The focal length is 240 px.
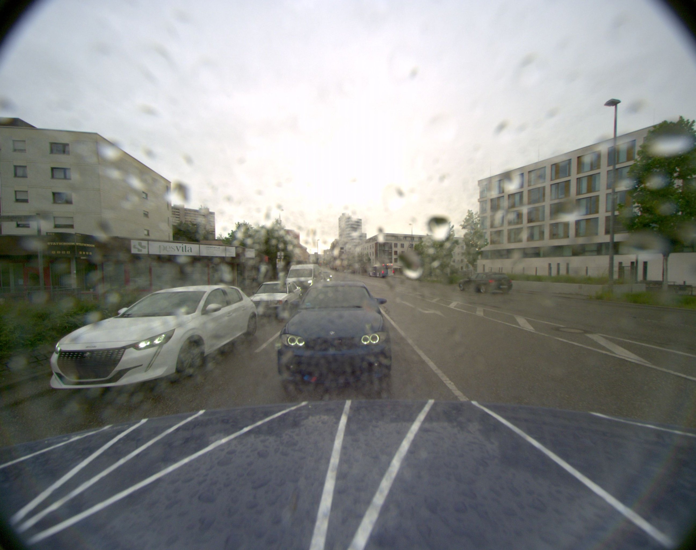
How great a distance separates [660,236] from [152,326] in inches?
719

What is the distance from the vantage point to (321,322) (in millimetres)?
4067

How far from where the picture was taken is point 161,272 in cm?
1703

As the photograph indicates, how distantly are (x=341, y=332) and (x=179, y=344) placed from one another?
254 cm

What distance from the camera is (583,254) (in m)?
38.3

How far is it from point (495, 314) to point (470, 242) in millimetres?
16474

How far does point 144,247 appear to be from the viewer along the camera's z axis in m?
15.2

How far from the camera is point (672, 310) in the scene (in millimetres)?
9387

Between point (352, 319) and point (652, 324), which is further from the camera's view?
point (652, 324)

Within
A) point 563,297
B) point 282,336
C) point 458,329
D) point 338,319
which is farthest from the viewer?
point 563,297

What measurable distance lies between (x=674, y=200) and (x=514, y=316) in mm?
10415

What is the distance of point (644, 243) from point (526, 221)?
38318mm

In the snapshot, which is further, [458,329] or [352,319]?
[458,329]

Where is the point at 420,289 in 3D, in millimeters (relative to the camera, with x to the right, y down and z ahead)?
(6304, 1072, 21826)

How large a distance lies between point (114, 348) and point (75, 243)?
11.4 metres

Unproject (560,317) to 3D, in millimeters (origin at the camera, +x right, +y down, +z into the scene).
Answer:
(7331, 1386, 8499)

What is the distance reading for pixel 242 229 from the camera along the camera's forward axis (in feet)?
145

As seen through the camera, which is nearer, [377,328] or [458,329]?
[377,328]

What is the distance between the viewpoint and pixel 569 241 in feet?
128

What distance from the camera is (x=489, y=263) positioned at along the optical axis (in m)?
49.8

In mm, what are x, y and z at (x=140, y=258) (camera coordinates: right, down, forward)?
(-13754, -1268, 16071)

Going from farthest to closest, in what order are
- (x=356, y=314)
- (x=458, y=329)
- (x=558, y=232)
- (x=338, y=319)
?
(x=558, y=232) → (x=458, y=329) → (x=356, y=314) → (x=338, y=319)

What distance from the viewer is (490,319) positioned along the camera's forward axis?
8352 mm
